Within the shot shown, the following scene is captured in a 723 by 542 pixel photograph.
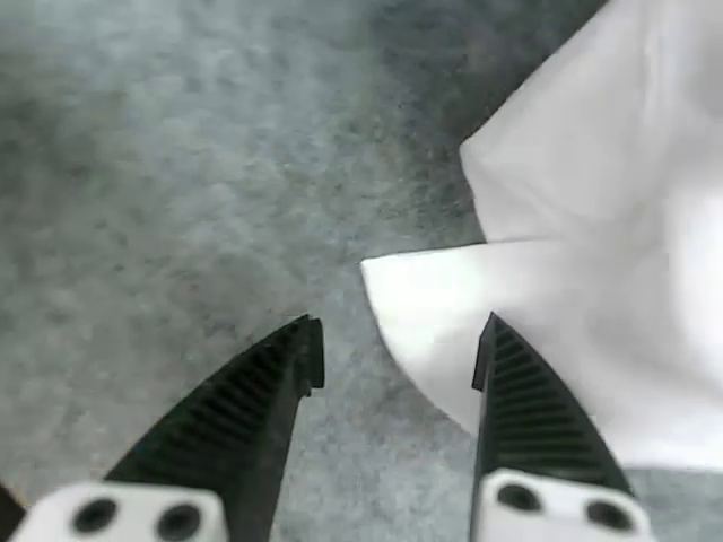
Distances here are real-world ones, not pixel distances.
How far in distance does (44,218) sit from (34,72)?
0.037 meters

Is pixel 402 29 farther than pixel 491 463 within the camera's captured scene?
Yes

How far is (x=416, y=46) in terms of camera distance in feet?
0.384

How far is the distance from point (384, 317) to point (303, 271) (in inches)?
1.07

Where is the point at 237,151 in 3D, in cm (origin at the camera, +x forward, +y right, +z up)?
(12.7, -2.9, 2.8)

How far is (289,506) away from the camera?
0.178m

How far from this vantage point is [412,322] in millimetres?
148

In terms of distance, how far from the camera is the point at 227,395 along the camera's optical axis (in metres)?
0.103

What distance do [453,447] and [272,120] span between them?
0.377 ft

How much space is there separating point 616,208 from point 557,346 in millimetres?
40

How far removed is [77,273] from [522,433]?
0.395ft

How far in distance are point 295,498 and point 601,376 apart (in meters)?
0.107

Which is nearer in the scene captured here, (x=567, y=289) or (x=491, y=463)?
(x=491, y=463)

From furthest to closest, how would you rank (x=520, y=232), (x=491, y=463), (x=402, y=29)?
1. (x=520, y=232)
2. (x=402, y=29)
3. (x=491, y=463)

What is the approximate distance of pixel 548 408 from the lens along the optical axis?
9.8 cm

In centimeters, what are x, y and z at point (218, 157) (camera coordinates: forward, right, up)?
(12.8, -3.4, 2.6)

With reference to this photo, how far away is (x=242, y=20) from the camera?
0.115 metres

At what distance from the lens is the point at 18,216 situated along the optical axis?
5.31 inches

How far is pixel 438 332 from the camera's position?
0.488 feet

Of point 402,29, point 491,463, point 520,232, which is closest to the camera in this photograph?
point 491,463

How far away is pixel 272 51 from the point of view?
0.387ft

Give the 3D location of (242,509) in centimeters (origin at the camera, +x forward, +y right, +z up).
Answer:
(8.0, -1.7, -3.8)

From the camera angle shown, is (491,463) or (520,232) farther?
(520,232)
